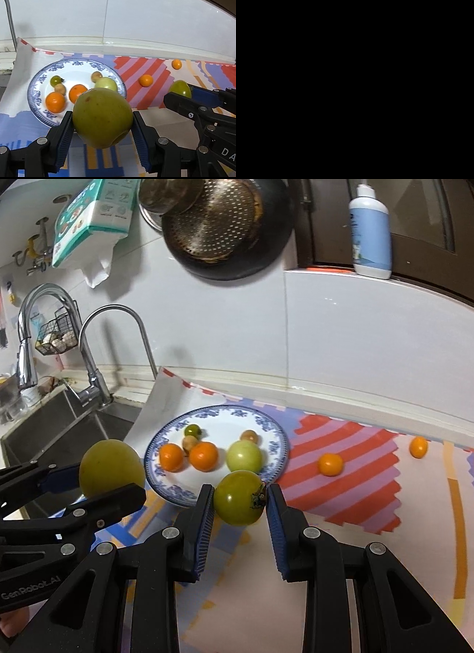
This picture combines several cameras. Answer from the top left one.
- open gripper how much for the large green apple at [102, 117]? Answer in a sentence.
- Side to side, the width of the large green apple at [102, 117] is about 45 millimeters.
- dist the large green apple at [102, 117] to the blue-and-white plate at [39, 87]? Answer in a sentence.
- In the real scene, the large green apple at [102, 117] and the blue-and-white plate at [39, 87] are separated by 248 millimeters, point to point.
